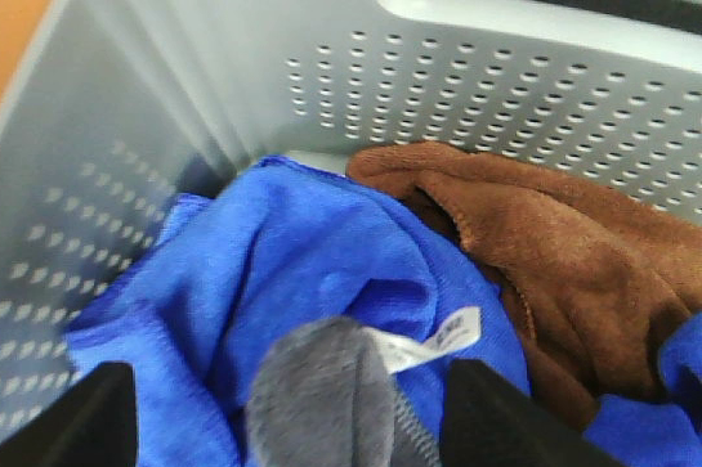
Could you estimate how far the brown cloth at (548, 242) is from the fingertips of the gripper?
6.2 inches
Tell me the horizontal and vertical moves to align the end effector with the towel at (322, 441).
Right by 0.4 inches / down by 1.2 inches
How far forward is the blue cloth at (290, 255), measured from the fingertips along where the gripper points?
3.8 inches
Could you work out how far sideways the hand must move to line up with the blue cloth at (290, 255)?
Right by 0.1 inches
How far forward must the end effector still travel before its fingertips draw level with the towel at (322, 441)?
1.1 inches
